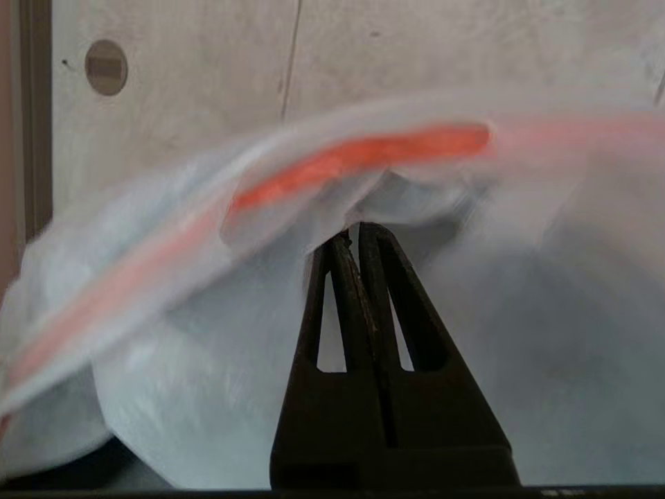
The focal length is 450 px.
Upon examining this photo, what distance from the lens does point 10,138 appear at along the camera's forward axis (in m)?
0.511

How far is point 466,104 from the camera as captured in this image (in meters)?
0.390

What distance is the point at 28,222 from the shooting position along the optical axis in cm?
56.0

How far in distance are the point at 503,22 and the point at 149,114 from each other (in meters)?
0.372

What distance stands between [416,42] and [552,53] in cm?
11.1

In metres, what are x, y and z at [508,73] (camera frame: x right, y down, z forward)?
(0.147, -0.147, 0.376)

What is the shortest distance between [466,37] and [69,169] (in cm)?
48.2

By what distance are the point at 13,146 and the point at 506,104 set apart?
542 mm

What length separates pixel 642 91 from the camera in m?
0.348

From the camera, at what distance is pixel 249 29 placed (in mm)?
439

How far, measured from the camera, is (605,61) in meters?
0.352

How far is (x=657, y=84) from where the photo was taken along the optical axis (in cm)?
34.4

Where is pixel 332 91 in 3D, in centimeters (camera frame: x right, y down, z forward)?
(0.0, -15.1, 42.6)

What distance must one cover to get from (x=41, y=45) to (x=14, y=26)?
0.105 feet

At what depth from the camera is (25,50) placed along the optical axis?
0.495 meters

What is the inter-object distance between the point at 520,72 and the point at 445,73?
0.061 m

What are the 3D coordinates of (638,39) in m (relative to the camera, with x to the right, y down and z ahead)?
(0.232, -0.160, 0.342)

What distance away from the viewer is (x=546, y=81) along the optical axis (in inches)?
14.48
